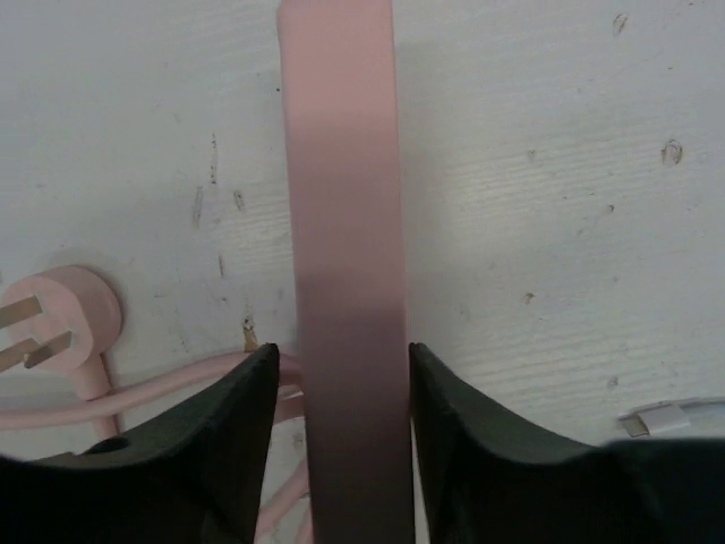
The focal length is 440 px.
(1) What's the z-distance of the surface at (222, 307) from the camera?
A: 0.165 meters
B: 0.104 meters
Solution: A
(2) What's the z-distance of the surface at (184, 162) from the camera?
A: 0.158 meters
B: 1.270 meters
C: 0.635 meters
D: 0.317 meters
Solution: A
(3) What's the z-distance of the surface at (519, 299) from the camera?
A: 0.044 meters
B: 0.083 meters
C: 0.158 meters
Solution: C
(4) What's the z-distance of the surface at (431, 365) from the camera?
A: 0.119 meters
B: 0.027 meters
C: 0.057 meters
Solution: A
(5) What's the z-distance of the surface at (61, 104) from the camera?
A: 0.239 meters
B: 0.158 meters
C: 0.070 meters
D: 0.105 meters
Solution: B
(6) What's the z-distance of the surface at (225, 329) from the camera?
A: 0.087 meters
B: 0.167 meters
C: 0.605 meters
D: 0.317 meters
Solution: B
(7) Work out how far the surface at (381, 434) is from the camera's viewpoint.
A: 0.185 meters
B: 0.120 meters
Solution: B
